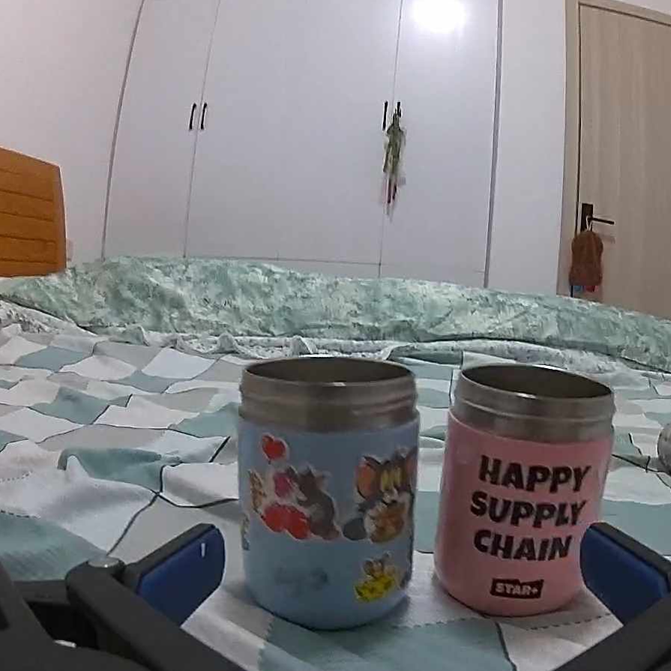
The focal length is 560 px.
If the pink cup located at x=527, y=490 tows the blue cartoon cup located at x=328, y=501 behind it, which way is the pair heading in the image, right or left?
right

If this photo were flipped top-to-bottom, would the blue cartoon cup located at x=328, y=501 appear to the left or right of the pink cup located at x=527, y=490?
left

